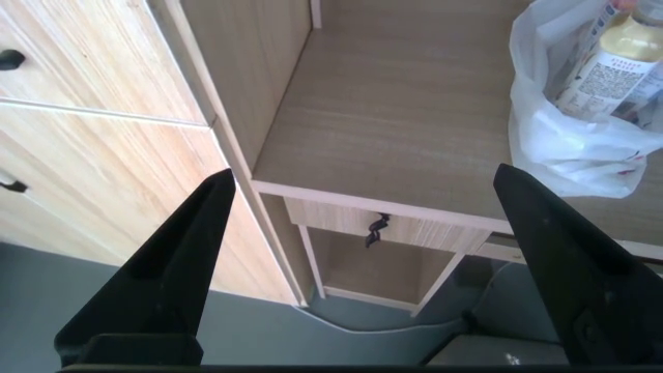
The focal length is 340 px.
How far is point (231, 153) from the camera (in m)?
0.36
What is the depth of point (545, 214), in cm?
9.9
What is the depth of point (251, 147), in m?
0.39
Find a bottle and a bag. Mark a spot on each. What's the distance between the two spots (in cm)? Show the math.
Bottle: at (625, 55), depth ≈ 32.7 cm
Bag: at (583, 156), depth ≈ 33.0 cm
Gap across the image ≈ 10.5 cm
Depth gap = 33.0 − 32.7 = 0.3 cm
Total distance = √(gap across the image² + depth gap²) = √(10.5² + 0.3²) = 10.5 cm
